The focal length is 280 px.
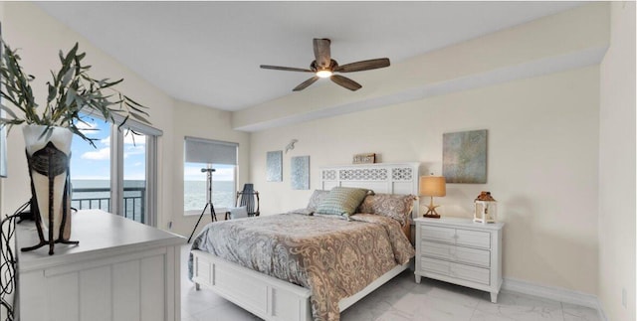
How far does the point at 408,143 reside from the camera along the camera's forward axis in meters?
3.70

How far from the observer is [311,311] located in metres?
1.96

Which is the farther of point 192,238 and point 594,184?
point 192,238

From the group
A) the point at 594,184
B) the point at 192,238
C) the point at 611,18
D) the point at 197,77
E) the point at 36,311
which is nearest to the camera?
the point at 36,311

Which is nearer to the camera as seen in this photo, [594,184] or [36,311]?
[36,311]

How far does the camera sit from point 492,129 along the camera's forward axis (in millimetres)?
3074

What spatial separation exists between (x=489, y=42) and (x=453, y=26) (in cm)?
46

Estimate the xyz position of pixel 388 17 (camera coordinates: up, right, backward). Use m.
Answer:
(1.24, 0.61, -2.38)

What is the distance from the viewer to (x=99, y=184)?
3393 millimetres

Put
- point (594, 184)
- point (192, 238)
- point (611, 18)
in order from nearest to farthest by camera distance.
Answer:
point (611, 18), point (594, 184), point (192, 238)

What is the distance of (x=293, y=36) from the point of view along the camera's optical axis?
267cm

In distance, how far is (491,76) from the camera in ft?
9.22

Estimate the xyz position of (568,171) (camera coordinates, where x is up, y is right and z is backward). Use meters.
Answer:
(-0.11, 2.42, -2.66)

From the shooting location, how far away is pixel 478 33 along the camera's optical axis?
8.68 ft

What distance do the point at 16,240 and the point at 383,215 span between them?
2.99m

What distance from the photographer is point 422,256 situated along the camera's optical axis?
308 cm

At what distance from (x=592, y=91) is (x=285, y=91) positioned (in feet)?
11.8

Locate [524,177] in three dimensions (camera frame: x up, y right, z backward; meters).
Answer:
(-0.18, 2.15, -2.88)

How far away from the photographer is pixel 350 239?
244 centimetres

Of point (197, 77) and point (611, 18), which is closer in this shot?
point (611, 18)

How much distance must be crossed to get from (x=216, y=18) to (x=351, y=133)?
2.50 metres

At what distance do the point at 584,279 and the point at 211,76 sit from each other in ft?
15.2

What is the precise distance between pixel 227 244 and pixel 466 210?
2665mm
